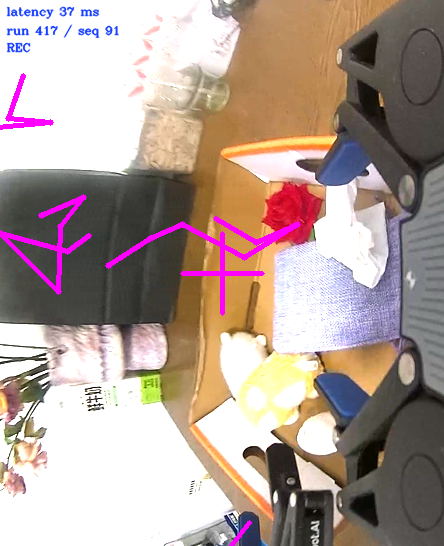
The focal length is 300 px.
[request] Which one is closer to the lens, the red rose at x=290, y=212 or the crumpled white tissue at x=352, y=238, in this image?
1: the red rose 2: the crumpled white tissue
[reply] 2
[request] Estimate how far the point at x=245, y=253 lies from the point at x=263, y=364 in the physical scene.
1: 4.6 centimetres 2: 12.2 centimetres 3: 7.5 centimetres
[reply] 2
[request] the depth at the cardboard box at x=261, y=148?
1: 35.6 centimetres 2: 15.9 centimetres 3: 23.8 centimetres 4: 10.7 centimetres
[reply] 3
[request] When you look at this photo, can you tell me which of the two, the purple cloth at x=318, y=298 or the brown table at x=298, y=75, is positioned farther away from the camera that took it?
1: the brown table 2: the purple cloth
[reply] 1
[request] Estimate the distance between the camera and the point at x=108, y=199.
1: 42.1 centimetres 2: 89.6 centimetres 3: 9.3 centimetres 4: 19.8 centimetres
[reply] 1
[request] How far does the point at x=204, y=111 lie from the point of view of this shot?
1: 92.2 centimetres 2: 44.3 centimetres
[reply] 2
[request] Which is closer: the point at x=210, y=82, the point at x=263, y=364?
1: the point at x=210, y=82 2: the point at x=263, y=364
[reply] 2
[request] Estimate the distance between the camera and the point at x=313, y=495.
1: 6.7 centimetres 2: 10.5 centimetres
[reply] 2
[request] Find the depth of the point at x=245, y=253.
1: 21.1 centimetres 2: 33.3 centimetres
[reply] 2
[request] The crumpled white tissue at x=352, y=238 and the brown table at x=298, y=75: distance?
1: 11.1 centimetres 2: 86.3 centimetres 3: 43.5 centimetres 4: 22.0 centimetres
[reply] 4
